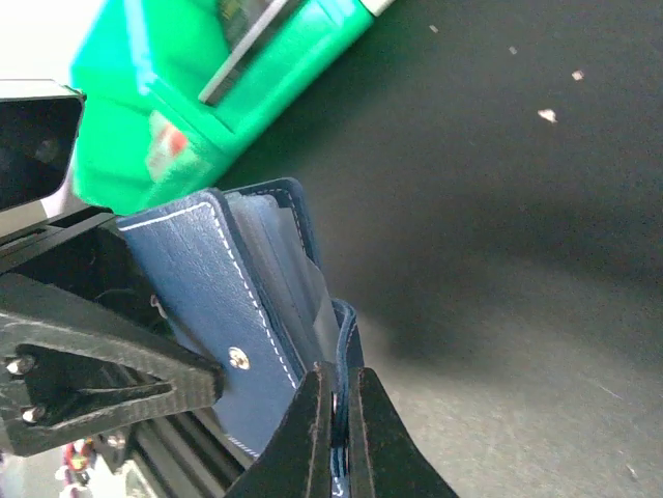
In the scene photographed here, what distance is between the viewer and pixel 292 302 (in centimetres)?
10.8

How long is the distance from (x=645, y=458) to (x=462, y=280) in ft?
0.287

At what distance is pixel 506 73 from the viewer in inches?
7.13

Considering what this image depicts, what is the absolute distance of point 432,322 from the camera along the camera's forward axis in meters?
0.191

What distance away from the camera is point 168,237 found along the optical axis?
0.121m

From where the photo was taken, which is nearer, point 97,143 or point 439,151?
point 439,151

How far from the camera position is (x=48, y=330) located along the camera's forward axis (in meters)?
0.125

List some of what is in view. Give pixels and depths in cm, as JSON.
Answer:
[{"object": "card holder", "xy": [243, 301], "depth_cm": 11.0}]

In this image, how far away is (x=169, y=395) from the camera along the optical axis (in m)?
0.138

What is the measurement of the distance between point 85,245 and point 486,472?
0.193 meters

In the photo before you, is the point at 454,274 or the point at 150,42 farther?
the point at 150,42

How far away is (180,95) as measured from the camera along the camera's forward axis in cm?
24.3

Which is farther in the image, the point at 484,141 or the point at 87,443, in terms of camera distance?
the point at 87,443

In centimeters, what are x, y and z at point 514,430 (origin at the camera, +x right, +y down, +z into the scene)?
(7.6, 7.3, 16.3)

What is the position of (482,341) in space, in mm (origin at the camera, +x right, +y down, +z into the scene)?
(67, 40, 175)

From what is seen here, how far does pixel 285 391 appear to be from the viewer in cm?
11.4

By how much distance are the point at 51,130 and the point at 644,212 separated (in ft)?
0.700

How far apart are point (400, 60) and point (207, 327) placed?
17.5 cm
